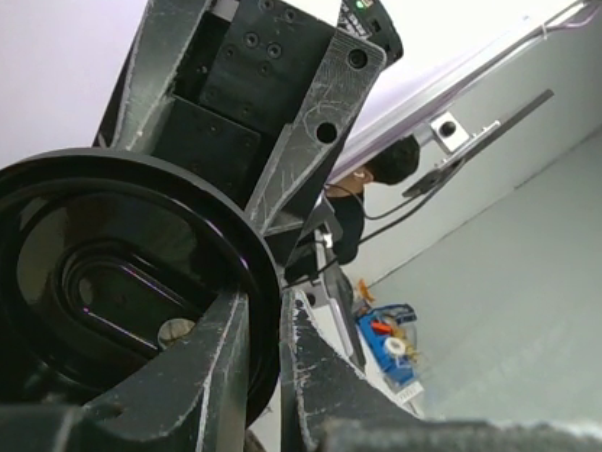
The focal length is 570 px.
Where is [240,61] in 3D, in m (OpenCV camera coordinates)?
(-0.024, -0.066, 0.223)

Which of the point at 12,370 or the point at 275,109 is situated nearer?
the point at 12,370

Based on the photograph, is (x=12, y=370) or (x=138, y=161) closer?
(x=138, y=161)

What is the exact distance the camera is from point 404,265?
2556 millimetres

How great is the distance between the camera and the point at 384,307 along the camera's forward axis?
2.472 metres

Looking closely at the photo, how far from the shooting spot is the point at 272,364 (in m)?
0.143

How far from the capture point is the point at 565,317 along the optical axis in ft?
7.200

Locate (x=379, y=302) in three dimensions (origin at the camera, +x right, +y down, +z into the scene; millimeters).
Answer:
(349, 335, 2525)

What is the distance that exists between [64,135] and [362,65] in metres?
0.598

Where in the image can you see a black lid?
(41,271)

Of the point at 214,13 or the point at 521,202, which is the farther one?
the point at 521,202

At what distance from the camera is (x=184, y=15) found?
20.2 centimetres

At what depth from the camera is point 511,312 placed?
7.491 ft

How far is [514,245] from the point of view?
240.2 cm

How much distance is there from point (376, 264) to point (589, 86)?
1.145 m

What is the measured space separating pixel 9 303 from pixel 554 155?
8.632 ft

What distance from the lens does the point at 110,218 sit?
0.142m

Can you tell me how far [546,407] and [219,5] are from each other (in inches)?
87.26
